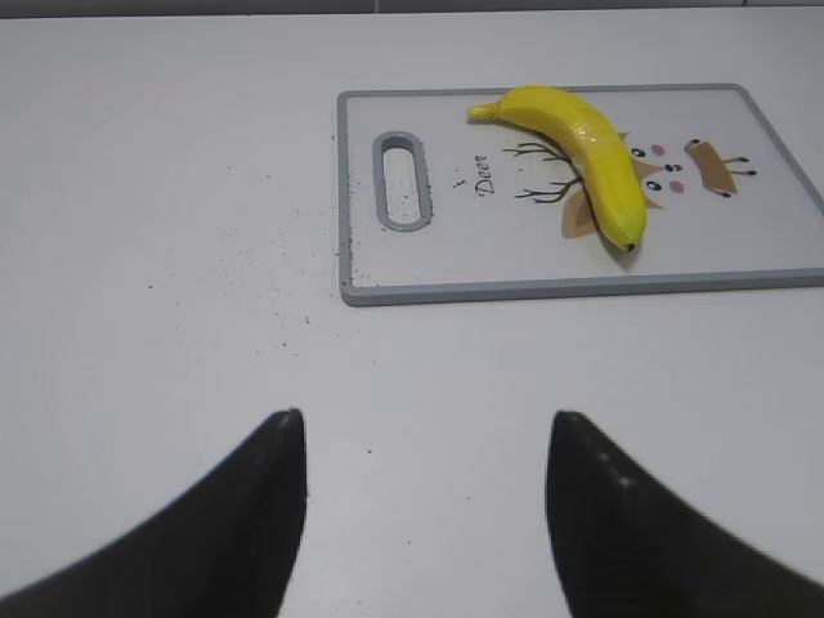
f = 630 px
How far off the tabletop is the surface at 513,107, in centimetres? Measured up from the tabletop, the surface at 513,107 is at 2.5 centimeters.
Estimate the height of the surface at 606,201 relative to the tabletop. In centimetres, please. Measured up from the tabletop, the surface at 606,201 is at 3.0 centimeters.
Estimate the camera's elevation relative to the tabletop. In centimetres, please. The camera is 32.9 centimeters above the tabletop.
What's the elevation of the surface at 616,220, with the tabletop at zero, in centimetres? The surface at 616,220 is 2.9 centimeters above the tabletop.
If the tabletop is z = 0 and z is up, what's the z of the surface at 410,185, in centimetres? The surface at 410,185 is 0.0 centimeters above the tabletop.
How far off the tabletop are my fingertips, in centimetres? The fingertips are 21.5 centimeters off the tabletop.
